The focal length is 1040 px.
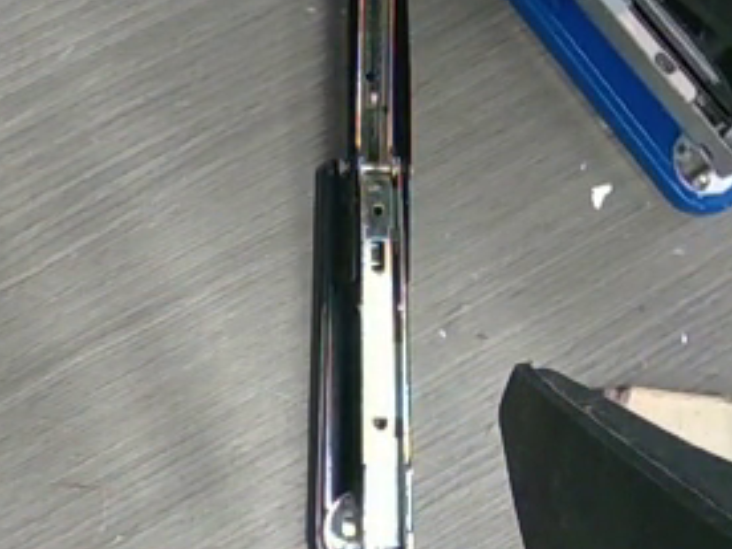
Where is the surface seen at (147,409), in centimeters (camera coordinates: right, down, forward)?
(-7.8, 4.8, 36.4)

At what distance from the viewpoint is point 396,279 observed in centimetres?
36.6

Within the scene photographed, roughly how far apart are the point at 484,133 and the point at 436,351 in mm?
85

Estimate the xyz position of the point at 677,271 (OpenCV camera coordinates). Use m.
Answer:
(0.118, -0.001, 0.420)

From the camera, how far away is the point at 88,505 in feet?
1.167

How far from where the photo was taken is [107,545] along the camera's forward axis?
35.6cm

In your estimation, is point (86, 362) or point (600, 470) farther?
point (86, 362)

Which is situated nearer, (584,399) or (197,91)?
(584,399)

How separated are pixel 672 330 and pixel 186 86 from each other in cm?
20.6

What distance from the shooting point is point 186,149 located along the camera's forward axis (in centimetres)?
37.7

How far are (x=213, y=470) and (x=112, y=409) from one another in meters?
0.042

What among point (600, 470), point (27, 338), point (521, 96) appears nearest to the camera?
point (600, 470)

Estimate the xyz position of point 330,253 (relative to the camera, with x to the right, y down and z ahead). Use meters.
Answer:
(-0.014, -0.008, 0.374)

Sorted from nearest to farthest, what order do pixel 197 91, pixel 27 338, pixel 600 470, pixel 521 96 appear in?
1. pixel 600 470
2. pixel 27 338
3. pixel 197 91
4. pixel 521 96

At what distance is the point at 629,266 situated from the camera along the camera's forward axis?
1.364 ft

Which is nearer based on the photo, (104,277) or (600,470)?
(600,470)

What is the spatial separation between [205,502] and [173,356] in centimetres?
5.3

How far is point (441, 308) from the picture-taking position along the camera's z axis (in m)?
0.395

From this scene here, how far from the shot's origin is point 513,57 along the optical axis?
0.412 metres

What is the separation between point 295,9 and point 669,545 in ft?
1.056

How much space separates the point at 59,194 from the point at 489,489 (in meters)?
0.190

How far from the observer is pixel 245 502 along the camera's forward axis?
37.0cm

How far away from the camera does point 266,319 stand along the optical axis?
37.8cm
